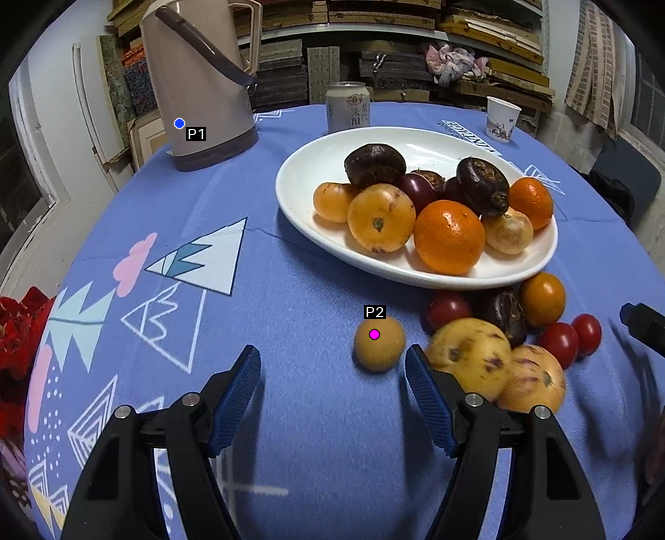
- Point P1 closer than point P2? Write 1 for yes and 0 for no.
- 0
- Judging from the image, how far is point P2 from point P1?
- ~39.9 cm
